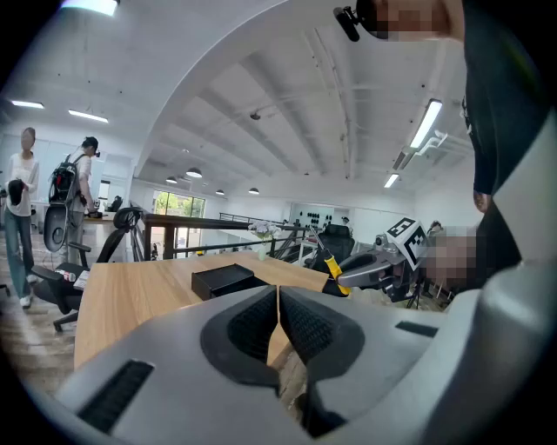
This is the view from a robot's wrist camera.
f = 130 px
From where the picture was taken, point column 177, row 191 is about 17.1 ft away.
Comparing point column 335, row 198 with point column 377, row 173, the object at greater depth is point column 335, row 198.
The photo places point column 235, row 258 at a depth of 3.2 ft.
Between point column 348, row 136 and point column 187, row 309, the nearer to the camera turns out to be point column 187, row 309.
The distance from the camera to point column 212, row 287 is 1.4 ft.
